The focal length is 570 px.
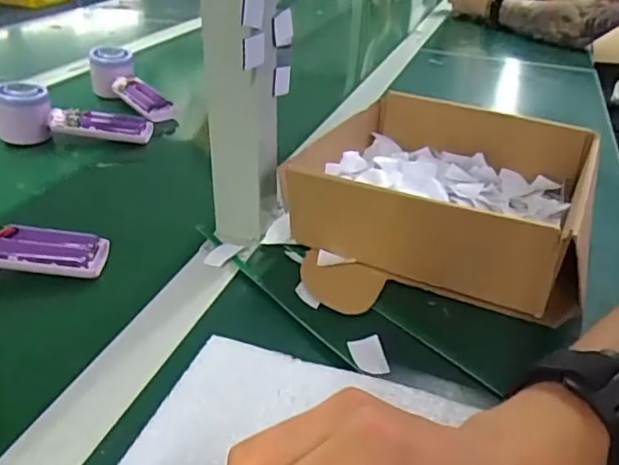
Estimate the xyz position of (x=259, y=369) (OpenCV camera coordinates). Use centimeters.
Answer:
(-2.9, 8.1, 33.6)

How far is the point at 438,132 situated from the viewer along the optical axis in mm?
574

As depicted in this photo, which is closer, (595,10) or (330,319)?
(330,319)

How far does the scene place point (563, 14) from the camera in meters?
1.076

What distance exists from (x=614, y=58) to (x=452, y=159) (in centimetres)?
112.8

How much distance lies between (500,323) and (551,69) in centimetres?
71.1

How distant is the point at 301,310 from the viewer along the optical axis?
396 mm

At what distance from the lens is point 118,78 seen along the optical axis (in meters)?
0.737

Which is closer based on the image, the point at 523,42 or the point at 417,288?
the point at 417,288

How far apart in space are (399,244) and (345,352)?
0.314 ft

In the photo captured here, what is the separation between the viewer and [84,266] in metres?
0.420

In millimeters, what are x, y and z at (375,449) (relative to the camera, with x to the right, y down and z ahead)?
(22, 73, 194)

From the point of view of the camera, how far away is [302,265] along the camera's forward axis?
43.3 centimetres

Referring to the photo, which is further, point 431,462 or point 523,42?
point 523,42

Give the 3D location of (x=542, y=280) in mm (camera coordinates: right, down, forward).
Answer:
(153, 32, 376)

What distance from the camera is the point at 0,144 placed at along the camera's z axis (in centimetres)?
63.8

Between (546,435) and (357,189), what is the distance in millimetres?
204

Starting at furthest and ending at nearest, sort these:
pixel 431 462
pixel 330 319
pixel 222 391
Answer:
pixel 330 319, pixel 222 391, pixel 431 462

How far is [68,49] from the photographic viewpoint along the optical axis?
113.0 cm

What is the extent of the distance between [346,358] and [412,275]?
0.326 feet

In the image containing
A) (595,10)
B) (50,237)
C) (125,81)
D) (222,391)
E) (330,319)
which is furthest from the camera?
(595,10)

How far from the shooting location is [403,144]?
0.587 m

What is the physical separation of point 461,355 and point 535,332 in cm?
6.2
